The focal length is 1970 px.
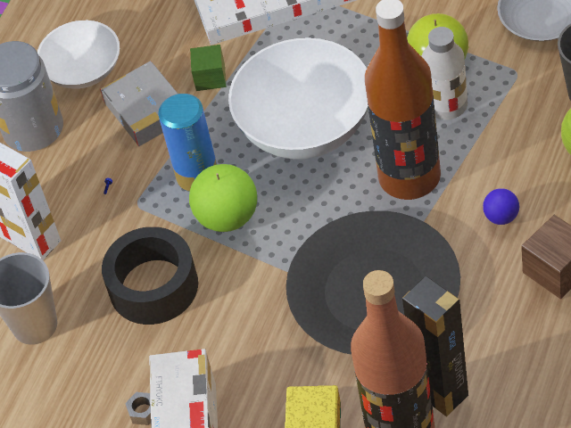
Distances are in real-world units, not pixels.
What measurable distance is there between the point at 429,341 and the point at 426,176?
0.320 meters

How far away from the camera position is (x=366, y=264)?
90.89 inches

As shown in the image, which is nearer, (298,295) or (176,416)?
(176,416)

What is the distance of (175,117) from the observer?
7.567 feet

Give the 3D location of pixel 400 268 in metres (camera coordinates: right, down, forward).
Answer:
(0.134, 0.064, 2.299)

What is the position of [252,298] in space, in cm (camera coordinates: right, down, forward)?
(-3.8, 9.9, 230.5)

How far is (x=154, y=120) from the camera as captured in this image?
2445mm

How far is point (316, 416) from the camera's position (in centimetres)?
215.7

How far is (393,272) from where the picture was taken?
2.297 meters

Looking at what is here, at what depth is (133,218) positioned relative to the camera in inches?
94.33

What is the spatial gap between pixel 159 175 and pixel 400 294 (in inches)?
13.99

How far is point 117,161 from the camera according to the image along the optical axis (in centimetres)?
245.1

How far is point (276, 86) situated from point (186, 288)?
12.60 inches

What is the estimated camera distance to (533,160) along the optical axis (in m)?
2.373

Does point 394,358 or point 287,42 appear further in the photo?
point 287,42

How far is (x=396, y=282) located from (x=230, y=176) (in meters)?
0.233

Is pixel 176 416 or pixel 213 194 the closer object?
pixel 176 416
